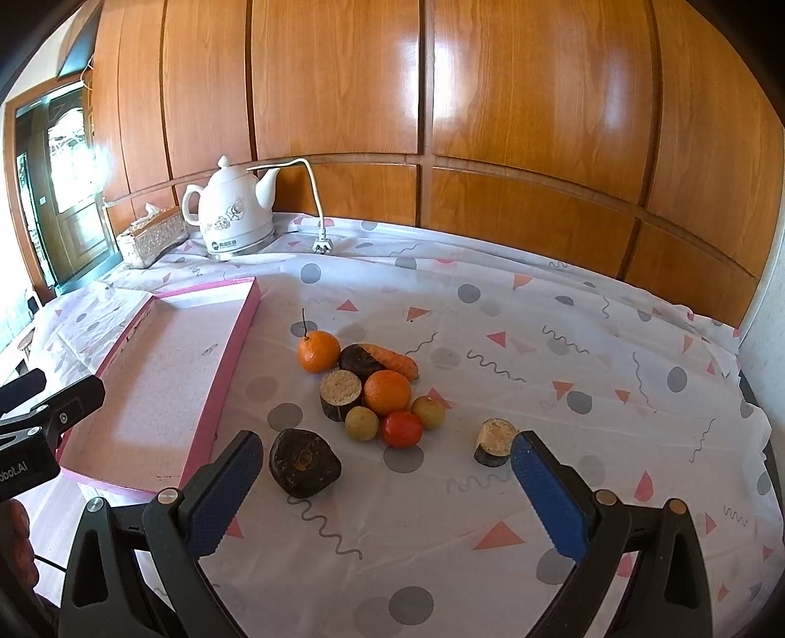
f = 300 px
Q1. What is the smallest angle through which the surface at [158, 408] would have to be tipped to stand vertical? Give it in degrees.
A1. 88°

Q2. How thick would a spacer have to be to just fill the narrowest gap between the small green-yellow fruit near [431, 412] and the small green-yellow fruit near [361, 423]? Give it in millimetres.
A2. 31 mm

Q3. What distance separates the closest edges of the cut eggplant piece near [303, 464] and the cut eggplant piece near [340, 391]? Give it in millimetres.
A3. 32 mm

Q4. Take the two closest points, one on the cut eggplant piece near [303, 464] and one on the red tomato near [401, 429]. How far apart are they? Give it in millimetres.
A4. 40 mm

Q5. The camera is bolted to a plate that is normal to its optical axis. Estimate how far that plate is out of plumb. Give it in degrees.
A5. 36°

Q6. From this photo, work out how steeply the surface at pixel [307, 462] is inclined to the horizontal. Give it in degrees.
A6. 15°

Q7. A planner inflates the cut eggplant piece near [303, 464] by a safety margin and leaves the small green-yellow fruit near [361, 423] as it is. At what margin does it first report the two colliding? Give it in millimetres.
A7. 25 mm

